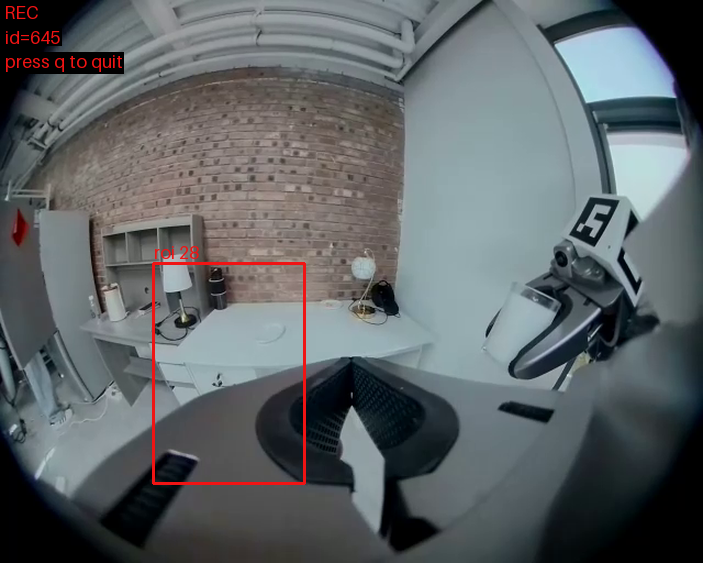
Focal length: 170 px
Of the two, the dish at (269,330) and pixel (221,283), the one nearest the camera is the dish at (269,330).
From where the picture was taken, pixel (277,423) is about 4 cm away.
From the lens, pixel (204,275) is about 85 cm away.
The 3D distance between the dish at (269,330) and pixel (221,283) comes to 46 cm.
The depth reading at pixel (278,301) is 107 cm.
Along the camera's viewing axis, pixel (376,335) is 78 cm out.
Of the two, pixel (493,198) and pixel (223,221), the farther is pixel (223,221).
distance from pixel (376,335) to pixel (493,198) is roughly 80 cm
